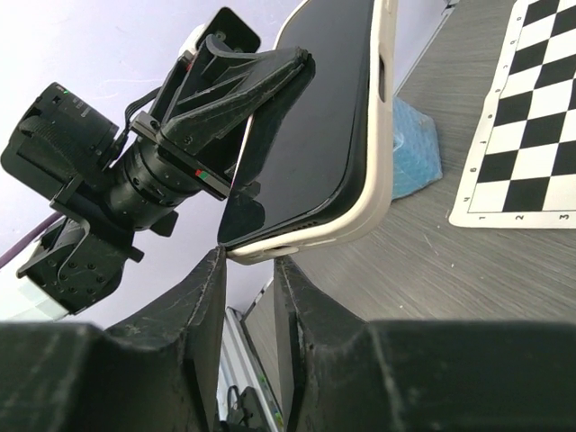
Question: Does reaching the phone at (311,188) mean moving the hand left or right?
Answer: Right.

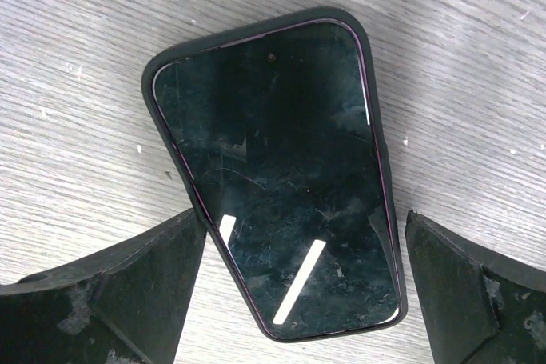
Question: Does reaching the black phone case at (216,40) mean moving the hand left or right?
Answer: Left.

